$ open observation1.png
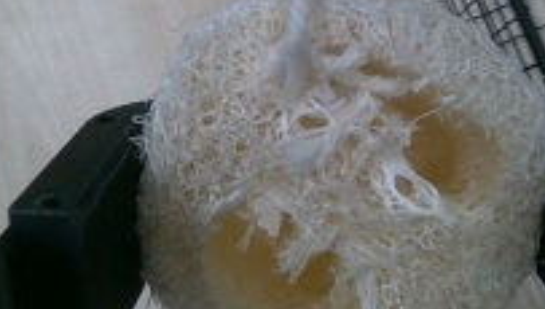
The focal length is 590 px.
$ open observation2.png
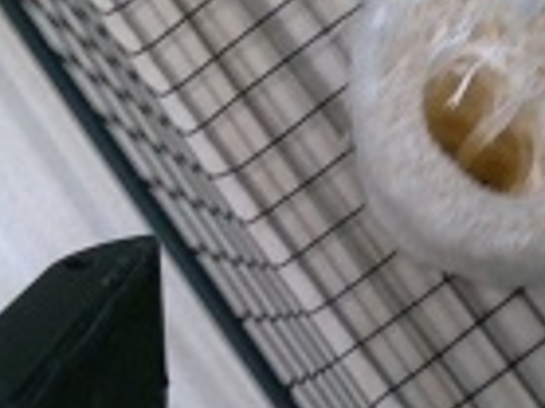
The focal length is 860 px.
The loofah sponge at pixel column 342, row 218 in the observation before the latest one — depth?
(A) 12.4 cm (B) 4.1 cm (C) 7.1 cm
(C) 7.1 cm
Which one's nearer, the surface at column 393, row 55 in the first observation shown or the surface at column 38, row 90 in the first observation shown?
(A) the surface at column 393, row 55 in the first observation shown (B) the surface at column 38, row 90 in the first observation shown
(A) the surface at column 393, row 55 in the first observation shown
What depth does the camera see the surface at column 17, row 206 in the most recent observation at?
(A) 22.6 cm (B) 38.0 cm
(A) 22.6 cm
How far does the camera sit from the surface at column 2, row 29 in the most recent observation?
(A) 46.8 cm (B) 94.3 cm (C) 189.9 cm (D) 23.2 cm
(D) 23.2 cm
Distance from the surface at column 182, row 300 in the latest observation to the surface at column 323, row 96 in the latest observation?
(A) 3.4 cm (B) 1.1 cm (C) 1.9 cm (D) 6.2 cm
(D) 6.2 cm
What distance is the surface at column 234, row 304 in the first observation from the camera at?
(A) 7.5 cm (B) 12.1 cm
(A) 7.5 cm
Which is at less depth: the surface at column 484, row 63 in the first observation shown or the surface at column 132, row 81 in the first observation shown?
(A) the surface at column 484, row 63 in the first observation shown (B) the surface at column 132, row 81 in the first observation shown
(A) the surface at column 484, row 63 in the first observation shown
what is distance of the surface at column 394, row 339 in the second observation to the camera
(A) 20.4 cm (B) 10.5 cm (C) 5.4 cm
(A) 20.4 cm
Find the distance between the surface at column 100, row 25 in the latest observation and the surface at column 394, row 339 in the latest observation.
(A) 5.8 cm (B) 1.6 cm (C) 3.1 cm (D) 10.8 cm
(D) 10.8 cm
